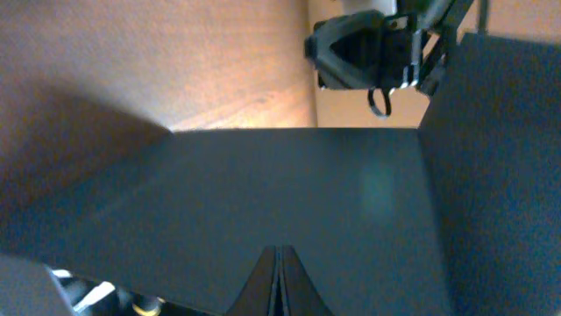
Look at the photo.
Quick one: depth of the surface at (372,58)?
It's roughly 25.3 cm from the lens.
Where along the depth axis is the surface at (348,78), counting from the camera?
I'd say 24.4 cm.
At what distance from the camera does the surface at (399,16) appear?
Approximately 24.9 cm.
in the picture how much farther away the surface at (202,49) is than the surface at (272,174)
Estimated 18.5 cm.
Which one is more in the foreground, the surface at (148,18) or the surface at (53,50)?
Going with the surface at (53,50).
Find the distance between the surface at (272,174) and the surface at (53,50).
Roughly 19.1 cm.
